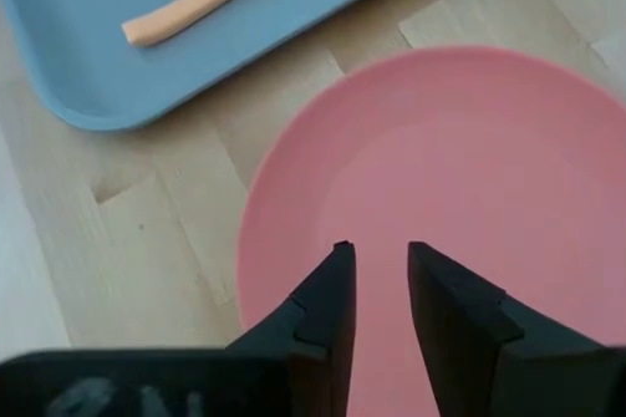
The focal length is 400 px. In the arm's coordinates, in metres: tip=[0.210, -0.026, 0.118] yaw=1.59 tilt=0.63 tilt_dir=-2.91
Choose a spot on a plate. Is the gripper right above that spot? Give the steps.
Plate: at (464, 149)
Going straight down, the gripper lands at: (394, 281)
Offset right in the picture ≈ 0.045 m
Offset up in the picture ≈ 0.078 m
Picture right, in the arm's axes = (cos(yaw), sin(yaw)) = (cos(1.59), sin(1.59)) = (-0.019, 1.000)
Picture up, in the arm's axes = (-sin(yaw), cos(yaw)) = (-1.000, -0.019)
Move = offset right · picture right + offset up · picture up = 0.045 · (-0.019, 1.000) + 0.078 · (-1.000, -0.019) = (-0.079, 0.044) m
New position = tip + move = (0.210, -0.026) + (-0.079, 0.044) = (0.131, 0.018) m
Distance to move = √((-0.079)² + 0.044²) = 0.090 m
Lined up (within 0.02 m)? 0.090 ≥ 0.02, so no
